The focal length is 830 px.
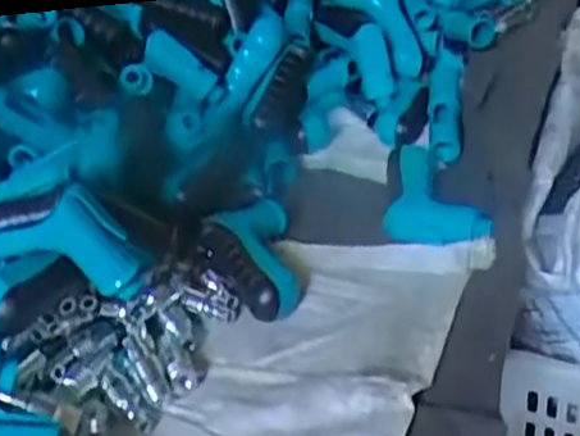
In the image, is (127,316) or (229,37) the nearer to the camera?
(127,316)

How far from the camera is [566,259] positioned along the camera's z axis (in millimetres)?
769

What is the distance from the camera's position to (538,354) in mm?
925

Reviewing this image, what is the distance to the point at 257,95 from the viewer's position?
80.7 cm

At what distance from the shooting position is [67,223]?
0.53 meters

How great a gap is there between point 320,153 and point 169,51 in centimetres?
18.1

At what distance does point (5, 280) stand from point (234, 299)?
0.18 m

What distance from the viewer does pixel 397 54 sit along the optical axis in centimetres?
90.4

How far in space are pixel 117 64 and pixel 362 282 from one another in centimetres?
32.3

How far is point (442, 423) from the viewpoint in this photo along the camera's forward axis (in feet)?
1.73

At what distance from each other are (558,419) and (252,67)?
52.2 centimetres

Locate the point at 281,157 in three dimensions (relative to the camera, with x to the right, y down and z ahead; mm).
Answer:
(-9, -59, 805)

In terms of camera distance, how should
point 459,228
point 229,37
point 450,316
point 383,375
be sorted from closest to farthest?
point 383,375
point 450,316
point 459,228
point 229,37

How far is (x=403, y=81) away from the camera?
0.90m

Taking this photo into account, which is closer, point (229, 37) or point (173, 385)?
point (173, 385)

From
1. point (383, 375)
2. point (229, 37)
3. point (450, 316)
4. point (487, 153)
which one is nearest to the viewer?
point (383, 375)

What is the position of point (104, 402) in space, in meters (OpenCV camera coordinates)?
(-0.124, 0.123, 0.549)

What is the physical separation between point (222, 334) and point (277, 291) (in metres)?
0.05

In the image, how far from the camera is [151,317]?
60.5 cm

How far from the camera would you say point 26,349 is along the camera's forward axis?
559 millimetres

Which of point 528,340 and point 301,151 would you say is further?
point 528,340

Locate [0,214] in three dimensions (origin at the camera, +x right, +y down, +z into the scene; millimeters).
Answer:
(-185, -2, 524)

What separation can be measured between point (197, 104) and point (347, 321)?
0.943ft
